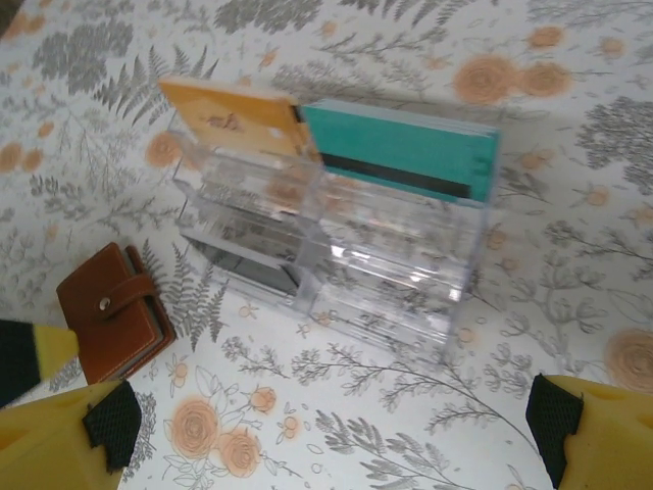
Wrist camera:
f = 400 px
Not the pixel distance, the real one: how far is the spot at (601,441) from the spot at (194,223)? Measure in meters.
0.324 meters.
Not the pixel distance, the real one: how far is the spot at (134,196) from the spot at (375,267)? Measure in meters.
0.243 meters.
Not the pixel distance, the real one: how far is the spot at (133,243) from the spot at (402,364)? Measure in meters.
0.257 meters.
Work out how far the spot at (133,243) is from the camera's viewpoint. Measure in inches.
14.1 inches.
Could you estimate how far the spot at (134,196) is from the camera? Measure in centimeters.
37.4 centimeters.
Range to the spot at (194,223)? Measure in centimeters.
34.4 centimeters.
